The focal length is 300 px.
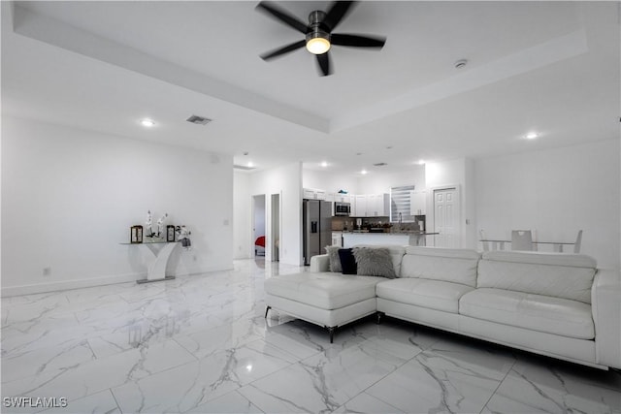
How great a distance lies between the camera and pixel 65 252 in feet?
16.3

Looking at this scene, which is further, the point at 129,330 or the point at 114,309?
the point at 114,309

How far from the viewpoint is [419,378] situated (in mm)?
2166

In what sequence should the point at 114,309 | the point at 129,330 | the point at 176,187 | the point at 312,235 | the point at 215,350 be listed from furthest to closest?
the point at 312,235, the point at 176,187, the point at 114,309, the point at 129,330, the point at 215,350

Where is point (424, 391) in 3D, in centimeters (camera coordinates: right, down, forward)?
(76, 122, 201)

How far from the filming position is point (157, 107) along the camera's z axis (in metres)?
4.09

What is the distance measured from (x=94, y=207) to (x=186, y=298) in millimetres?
2488

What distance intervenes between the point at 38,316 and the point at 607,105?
25.1 feet

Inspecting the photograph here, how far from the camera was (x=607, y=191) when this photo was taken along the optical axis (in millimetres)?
5844

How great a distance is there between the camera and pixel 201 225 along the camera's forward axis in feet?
21.6

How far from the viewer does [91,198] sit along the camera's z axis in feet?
17.2

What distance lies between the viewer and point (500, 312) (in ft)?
8.20

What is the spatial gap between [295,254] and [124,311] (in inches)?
176

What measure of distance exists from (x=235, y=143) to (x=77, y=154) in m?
2.64

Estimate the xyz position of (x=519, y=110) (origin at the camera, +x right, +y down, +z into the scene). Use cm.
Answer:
(286, -133, 415)

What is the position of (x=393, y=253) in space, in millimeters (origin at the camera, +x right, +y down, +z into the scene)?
(1041, 584, 3807)

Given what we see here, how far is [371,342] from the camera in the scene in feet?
9.27

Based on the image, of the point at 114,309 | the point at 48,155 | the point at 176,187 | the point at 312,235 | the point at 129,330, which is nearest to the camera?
the point at 129,330

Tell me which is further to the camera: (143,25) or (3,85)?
(3,85)

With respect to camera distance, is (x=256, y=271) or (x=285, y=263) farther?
(x=285, y=263)

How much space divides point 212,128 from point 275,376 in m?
4.03

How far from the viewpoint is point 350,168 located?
8766 millimetres

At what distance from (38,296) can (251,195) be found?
5644 mm
